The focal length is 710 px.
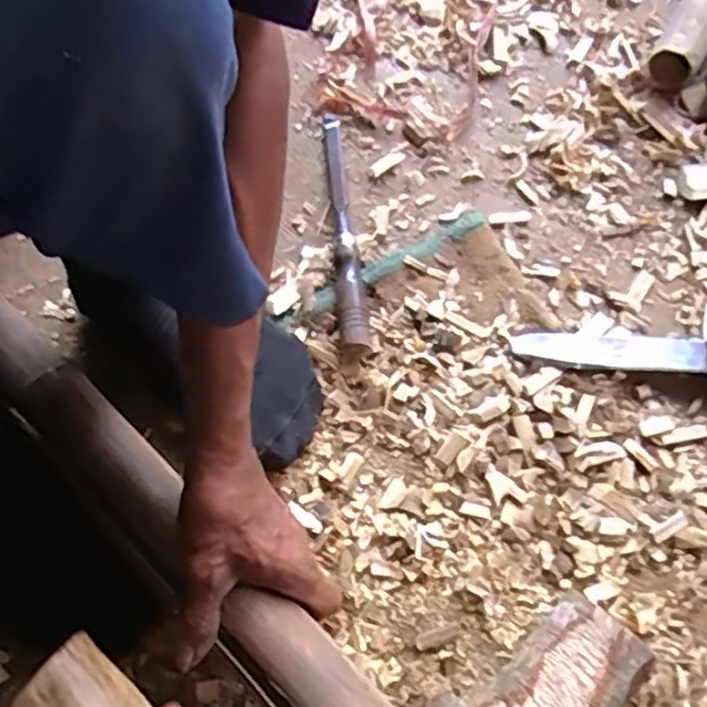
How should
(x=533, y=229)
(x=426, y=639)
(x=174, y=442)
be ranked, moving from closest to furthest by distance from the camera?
(x=426, y=639), (x=174, y=442), (x=533, y=229)

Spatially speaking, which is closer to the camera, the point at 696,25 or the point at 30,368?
the point at 30,368

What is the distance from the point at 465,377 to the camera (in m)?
0.582

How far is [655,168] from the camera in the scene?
2.138 feet

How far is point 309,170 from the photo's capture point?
66.4cm

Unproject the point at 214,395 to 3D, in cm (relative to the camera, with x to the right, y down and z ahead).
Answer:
(-8.2, 2.5, 42.1)

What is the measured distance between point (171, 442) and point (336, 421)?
0.434 ft

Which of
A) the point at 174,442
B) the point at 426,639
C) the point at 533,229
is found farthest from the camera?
the point at 533,229

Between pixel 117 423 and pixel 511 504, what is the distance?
0.302 meters

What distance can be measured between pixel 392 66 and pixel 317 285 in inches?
9.70

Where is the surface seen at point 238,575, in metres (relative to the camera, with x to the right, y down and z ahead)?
(-0.072, 0.139, 0.444)

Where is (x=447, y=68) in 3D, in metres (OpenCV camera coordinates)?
(0.091, -0.275, 0.692)

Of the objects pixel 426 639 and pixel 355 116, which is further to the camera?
pixel 355 116

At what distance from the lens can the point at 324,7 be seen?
71.6 centimetres

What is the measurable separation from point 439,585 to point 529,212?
33.5cm

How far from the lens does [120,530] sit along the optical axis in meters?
0.482

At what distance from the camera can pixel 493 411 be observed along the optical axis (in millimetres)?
571

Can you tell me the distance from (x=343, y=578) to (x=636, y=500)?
9.13 inches

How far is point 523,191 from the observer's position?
65.1 cm

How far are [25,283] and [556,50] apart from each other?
1.775ft

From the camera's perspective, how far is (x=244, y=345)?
16.56 inches

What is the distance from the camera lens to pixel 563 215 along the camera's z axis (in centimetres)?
63.8

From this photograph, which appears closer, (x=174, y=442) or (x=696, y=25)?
(x=174, y=442)
